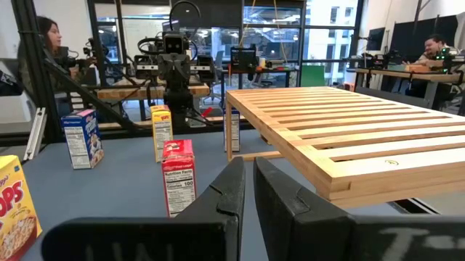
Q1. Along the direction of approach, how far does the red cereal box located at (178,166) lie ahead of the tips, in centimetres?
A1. 17.2 cm

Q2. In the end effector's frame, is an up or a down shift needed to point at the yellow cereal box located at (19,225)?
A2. down

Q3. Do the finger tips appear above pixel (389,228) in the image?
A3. yes

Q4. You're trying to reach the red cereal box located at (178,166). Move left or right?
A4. left

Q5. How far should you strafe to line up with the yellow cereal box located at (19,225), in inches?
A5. left: 11.2 in

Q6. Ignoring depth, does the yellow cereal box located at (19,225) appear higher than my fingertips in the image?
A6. no

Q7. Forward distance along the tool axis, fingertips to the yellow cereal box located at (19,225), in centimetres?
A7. 14.5 cm

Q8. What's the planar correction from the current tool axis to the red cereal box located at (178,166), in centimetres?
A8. left: 7.8 cm / down: 9.5 cm

